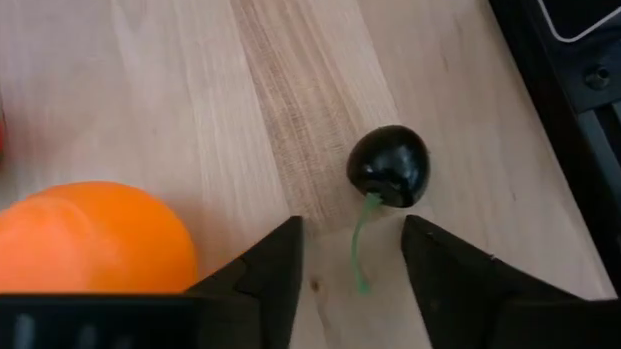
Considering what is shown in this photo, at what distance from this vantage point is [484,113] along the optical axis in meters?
0.098

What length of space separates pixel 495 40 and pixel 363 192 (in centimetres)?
6.8

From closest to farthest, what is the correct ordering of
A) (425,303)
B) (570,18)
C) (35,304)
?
(35,304)
(425,303)
(570,18)

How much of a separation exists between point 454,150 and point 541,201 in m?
0.029

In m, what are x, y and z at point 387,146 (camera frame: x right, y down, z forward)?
(0.020, -0.007, 0.084)

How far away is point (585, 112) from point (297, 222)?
92mm

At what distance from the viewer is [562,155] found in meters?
0.097

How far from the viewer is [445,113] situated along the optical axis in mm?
98

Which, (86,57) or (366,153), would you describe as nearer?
(366,153)

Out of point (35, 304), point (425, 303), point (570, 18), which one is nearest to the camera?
point (35, 304)

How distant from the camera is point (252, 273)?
0.067 meters

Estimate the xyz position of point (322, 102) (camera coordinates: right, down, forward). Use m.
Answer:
(0.004, -0.023, 0.103)

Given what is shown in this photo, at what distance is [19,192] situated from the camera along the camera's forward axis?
4.24 inches

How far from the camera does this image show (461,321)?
0.198 feet

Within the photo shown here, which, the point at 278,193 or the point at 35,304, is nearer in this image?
the point at 35,304

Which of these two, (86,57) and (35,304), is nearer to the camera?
(35,304)

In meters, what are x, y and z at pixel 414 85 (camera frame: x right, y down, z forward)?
(0.033, -0.028, 0.101)

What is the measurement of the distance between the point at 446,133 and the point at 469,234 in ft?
0.101

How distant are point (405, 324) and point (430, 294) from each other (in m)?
0.024

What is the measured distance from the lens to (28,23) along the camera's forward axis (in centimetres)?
11.7

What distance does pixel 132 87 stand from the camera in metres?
0.110

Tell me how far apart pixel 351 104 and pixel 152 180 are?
67 mm

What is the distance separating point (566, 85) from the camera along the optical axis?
0.096 metres
